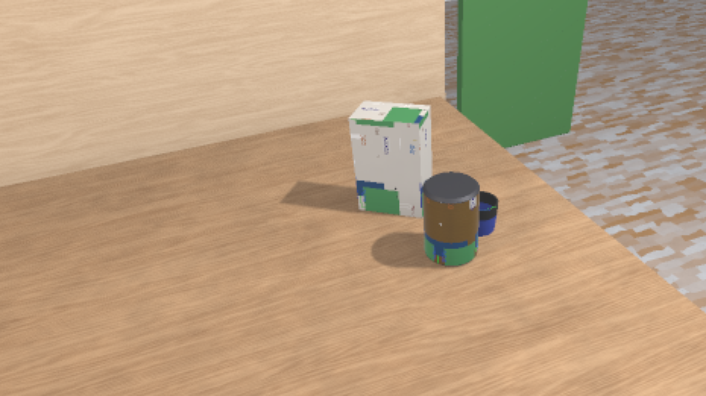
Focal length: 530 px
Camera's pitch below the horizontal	33°
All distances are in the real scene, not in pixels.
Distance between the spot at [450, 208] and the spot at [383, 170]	16.3 centimetres
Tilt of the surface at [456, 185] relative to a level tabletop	0°
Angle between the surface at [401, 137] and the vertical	0°
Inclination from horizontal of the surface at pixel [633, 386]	0°
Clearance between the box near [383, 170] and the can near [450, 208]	5.3 centimetres
